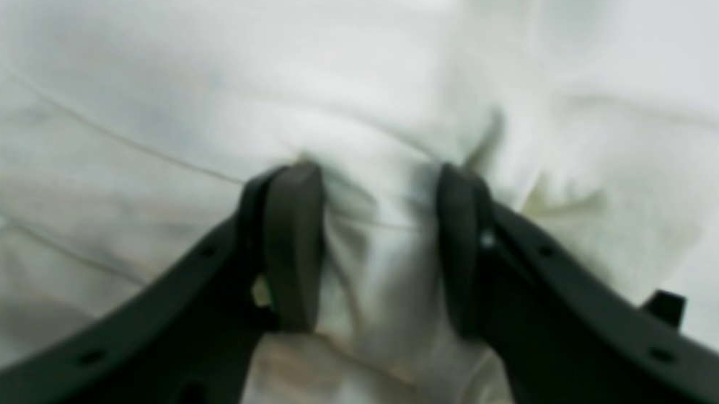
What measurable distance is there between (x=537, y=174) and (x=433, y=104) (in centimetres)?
3.8

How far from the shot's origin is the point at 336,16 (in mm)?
130

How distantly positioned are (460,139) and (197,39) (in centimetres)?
8.9

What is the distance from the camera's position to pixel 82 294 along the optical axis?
0.121 metres

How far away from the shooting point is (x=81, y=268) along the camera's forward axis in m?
0.122

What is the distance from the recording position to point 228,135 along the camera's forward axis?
124 mm

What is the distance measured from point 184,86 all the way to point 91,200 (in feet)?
0.146

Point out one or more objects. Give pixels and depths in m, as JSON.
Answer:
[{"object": "t-shirt", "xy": [204, 63], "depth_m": 0.128}]

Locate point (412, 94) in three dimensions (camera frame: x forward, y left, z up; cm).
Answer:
(12.2, -1.6, 3.3)

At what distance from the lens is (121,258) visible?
119 mm

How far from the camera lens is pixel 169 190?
122 mm

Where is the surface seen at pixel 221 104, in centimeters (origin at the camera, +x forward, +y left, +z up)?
(12.6, 4.3, 3.0)

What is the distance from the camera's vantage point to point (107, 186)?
122mm

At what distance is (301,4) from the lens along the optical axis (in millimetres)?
132

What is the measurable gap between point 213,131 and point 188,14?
4.0 centimetres
